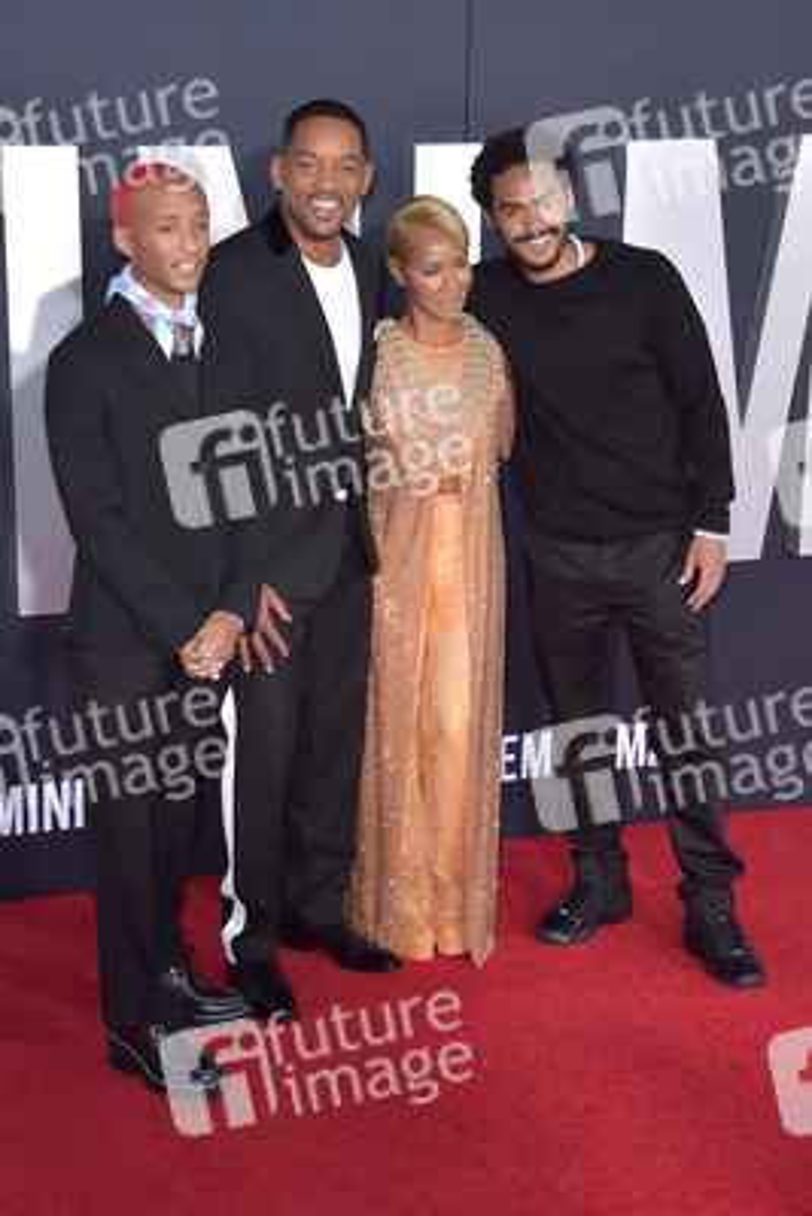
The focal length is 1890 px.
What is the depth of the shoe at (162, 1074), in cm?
375.0
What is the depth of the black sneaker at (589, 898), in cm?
447.7
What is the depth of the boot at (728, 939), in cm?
429.8
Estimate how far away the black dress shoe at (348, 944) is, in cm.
432.7
